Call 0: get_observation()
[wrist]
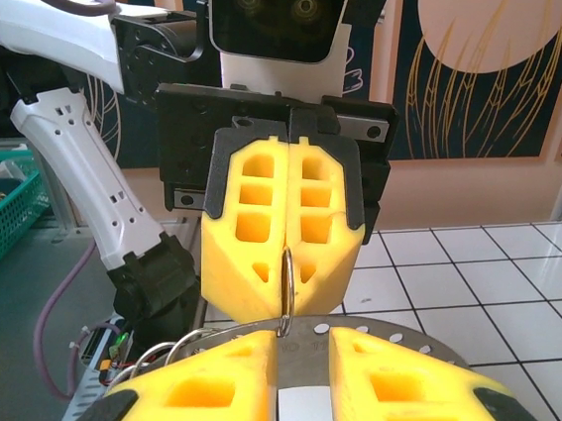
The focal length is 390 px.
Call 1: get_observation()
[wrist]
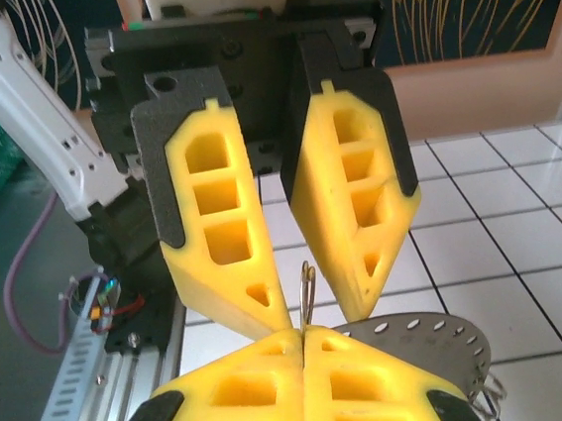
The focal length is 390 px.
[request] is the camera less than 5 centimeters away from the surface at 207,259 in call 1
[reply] no
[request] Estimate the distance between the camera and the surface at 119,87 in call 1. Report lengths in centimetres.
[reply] 11.7
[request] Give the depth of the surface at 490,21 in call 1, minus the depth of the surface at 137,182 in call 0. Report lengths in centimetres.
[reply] -12.8
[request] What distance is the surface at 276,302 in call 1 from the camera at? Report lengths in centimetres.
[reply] 9.6
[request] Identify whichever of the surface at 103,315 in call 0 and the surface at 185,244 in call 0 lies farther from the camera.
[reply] surface at 185,244 in call 0
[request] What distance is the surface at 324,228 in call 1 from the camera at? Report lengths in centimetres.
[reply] 12.0
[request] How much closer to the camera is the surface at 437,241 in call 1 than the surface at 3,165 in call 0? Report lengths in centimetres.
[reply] 29.1
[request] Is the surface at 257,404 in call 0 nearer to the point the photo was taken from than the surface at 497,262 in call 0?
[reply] yes
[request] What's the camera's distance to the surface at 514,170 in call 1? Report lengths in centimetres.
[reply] 59.8
